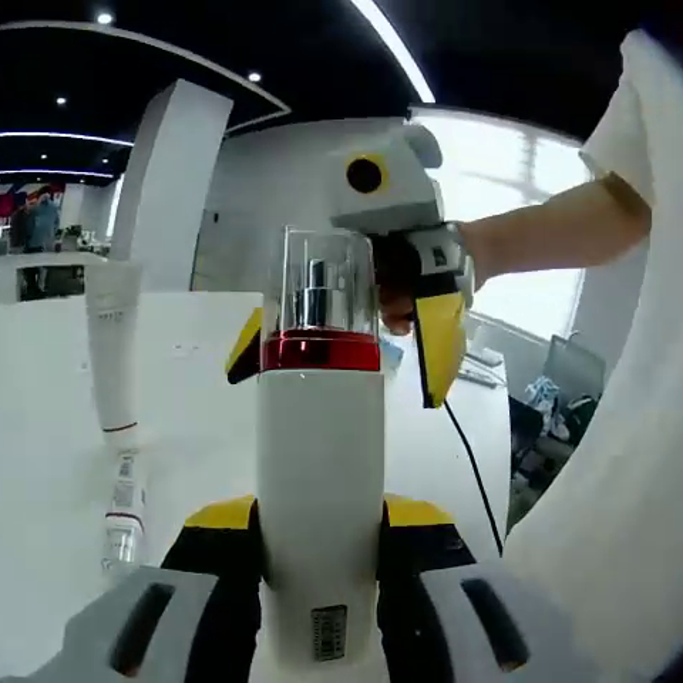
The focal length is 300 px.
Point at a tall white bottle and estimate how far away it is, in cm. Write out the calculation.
Pixel: (319, 383)
Opposite edges: (259, 451), (383, 451)
Size in the image = 383 - 259 = 124 px
Physical size ≈ 3.5 cm
Depth = focal length * physical size / size in the image = 300 * 3.5 / 124 = 8.5 cm
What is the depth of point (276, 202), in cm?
276.8
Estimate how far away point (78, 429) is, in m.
0.258
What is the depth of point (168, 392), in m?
0.389
